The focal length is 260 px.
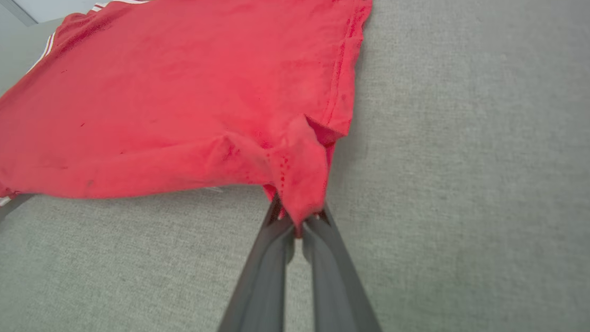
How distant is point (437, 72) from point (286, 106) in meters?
0.115

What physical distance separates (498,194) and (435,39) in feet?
0.451

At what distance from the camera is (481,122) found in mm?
165

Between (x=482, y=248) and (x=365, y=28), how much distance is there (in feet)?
0.656

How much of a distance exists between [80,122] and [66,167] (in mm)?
51

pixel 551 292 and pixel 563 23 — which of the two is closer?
pixel 551 292

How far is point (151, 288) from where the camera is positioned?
0.520 ft

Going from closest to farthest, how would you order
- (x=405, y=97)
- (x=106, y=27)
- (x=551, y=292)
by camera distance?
1. (x=551, y=292)
2. (x=405, y=97)
3. (x=106, y=27)

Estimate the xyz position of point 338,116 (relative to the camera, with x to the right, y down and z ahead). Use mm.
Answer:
(29, -33, 174)

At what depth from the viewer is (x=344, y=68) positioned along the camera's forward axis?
0.192m

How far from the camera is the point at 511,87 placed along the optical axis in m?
0.174

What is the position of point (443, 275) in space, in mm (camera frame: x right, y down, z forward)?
(76, 56, 130)

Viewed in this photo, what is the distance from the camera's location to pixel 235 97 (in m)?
0.205

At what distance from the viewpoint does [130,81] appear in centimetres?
25.2

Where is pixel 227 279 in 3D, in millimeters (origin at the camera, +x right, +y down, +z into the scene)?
(-39, 67, 151)

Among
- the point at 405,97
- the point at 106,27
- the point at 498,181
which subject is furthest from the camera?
the point at 106,27

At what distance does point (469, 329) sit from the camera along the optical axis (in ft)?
0.388

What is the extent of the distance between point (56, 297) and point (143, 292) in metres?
0.073

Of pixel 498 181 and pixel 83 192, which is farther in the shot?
pixel 83 192

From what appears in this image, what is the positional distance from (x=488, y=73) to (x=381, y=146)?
10.0 cm

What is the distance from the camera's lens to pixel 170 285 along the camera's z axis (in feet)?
0.513

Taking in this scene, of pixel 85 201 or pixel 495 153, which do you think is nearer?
pixel 495 153

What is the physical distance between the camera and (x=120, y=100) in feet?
0.786
